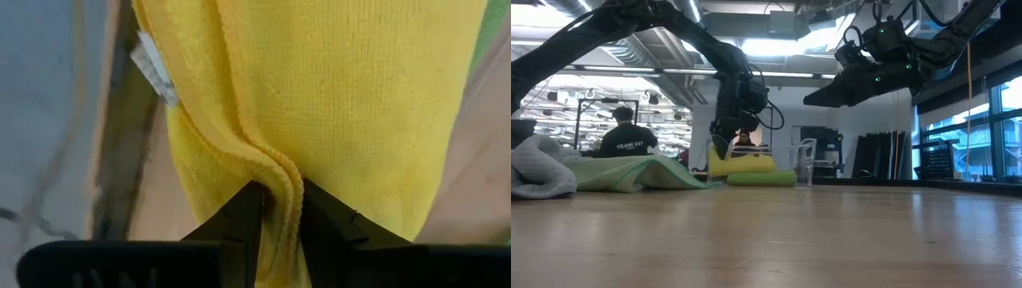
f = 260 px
### tool tip to the yellow towel near column 281, row 173, in tool frame
Answer in meters.
Move the gripper 0.002 metres to the left, 0.017 metres up and 0.017 metres back.

